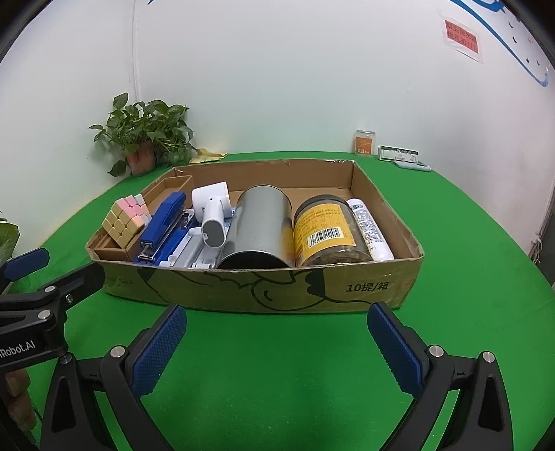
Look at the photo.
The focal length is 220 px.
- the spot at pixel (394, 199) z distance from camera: 40.9 cm
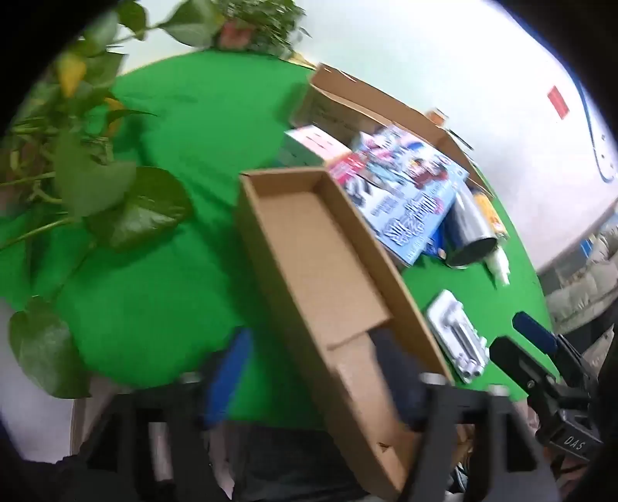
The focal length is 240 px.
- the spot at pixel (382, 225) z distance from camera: 22.1 cm
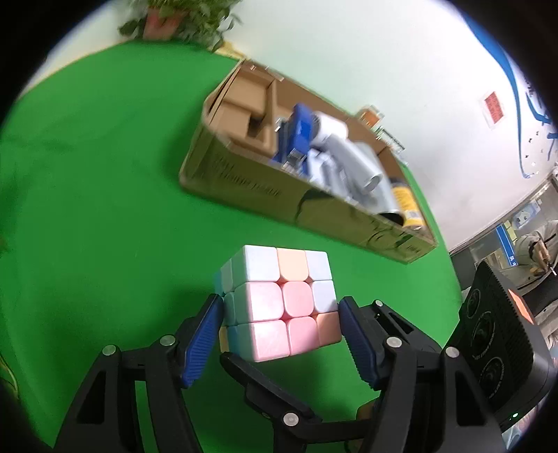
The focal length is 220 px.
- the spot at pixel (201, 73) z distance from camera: 38.1 cm
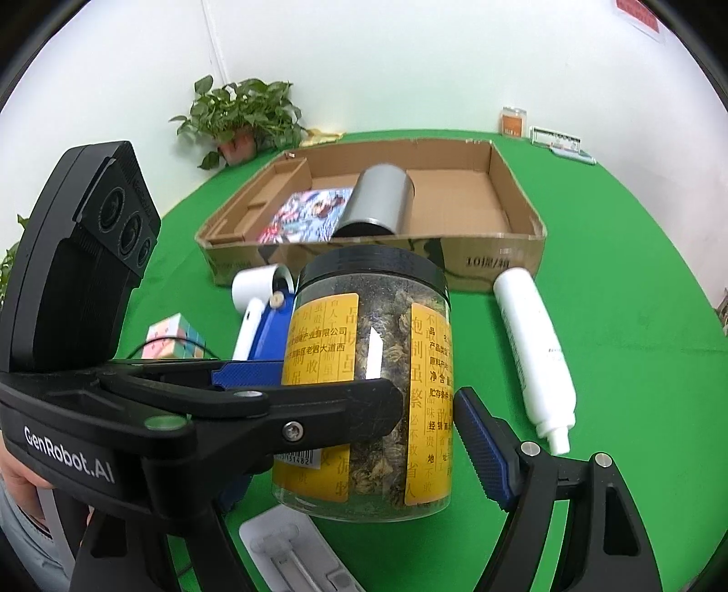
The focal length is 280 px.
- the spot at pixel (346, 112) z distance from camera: 81.0 cm
